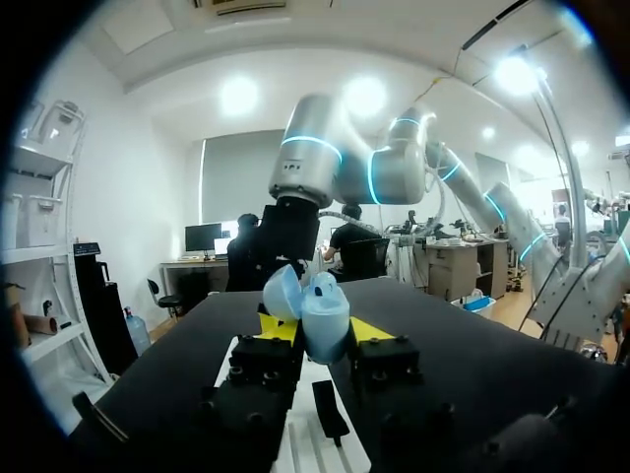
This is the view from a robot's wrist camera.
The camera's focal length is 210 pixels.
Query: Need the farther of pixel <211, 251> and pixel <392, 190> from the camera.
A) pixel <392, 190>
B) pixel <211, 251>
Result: B) pixel <211, 251>
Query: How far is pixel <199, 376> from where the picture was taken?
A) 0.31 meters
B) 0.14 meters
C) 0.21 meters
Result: C) 0.21 meters
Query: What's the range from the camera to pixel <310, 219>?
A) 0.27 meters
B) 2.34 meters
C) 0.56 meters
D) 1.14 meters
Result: A) 0.27 meters
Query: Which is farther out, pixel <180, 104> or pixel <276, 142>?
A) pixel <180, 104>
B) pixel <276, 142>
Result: B) pixel <276, 142>
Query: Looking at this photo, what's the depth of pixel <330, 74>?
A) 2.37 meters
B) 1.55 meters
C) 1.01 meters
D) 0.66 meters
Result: B) 1.55 meters
